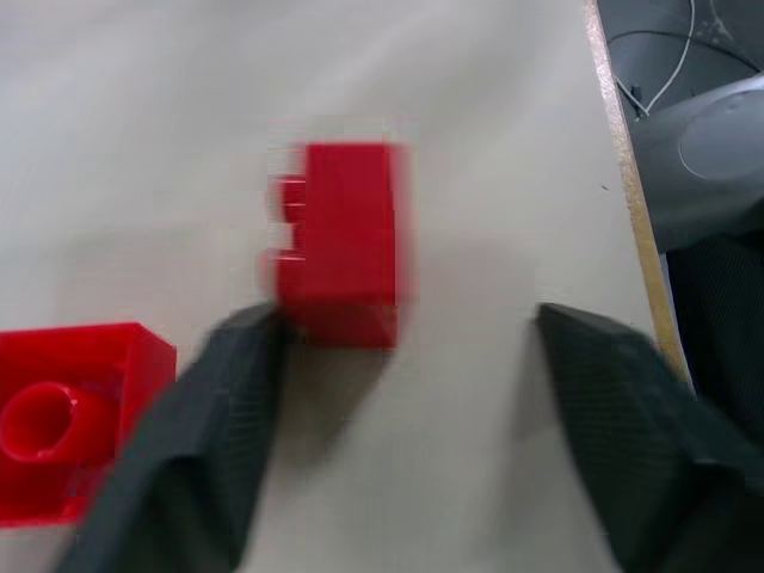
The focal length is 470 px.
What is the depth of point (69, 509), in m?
0.078
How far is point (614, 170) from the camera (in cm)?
12.3
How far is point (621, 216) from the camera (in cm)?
11.7
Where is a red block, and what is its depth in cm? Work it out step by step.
Position in the image: (338, 275)
Edges: (293, 245), (402, 245)
Apparent size = 402 − 293 = 109 px
True size ≈ 2.0 cm
Depth = focal length × true size ÷ apparent size = 470 × 2.0 ÷ 109 = 8.6 cm
